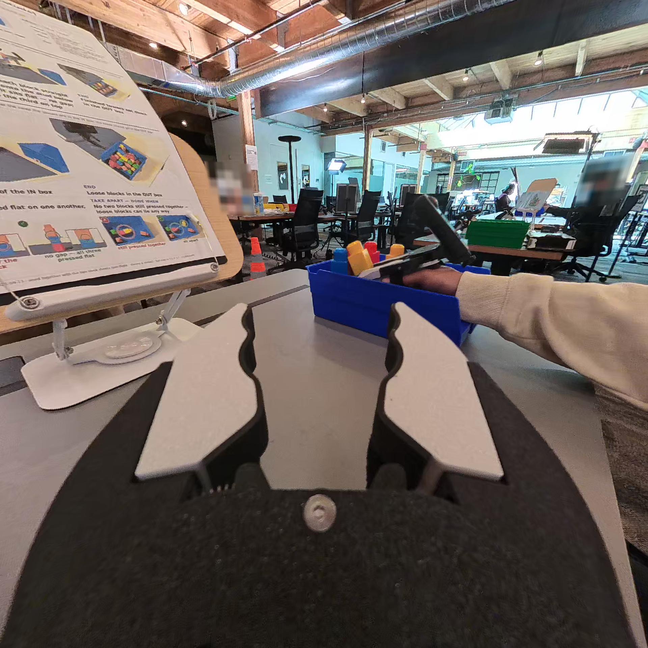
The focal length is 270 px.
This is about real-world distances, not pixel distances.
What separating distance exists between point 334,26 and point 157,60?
2717mm

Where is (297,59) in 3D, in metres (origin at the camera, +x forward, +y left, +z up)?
(3.821, 0.368, 3.721)

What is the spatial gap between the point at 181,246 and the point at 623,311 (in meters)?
0.56

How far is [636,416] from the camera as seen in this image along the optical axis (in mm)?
1322

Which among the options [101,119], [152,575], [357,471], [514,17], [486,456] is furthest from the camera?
[514,17]

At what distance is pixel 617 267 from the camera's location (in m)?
3.96

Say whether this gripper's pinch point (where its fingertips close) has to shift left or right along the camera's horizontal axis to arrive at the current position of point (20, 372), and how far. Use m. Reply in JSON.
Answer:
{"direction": "left", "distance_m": 0.417}

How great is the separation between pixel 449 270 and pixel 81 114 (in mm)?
533

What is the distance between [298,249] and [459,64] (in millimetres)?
3014

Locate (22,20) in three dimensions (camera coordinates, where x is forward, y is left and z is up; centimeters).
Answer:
(34.5, 38.3, 38.5)

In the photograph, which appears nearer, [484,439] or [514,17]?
[484,439]

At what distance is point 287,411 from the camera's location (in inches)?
12.24

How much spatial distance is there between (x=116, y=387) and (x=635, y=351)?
62.3cm

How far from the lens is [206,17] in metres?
4.05

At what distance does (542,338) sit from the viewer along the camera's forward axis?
0.37 metres

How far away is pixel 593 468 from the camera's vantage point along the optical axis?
0.25 m

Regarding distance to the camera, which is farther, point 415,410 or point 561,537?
point 415,410

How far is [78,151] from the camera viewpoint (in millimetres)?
317

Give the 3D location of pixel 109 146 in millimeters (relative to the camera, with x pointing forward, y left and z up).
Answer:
(343, 270, 223)

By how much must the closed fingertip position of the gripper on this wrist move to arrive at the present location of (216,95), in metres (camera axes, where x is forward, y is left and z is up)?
(4.728, 1.925, 4.094)

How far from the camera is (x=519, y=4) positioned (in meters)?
2.74

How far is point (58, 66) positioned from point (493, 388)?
577mm

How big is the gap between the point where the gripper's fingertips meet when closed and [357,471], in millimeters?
175

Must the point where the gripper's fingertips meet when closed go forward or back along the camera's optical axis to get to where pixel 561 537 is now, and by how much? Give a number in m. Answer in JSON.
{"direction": "back", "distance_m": 0.094}

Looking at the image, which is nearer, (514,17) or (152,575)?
(152,575)

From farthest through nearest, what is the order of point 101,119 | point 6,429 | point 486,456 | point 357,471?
point 101,119 > point 6,429 > point 357,471 > point 486,456

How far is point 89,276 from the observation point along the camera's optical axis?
0.29m
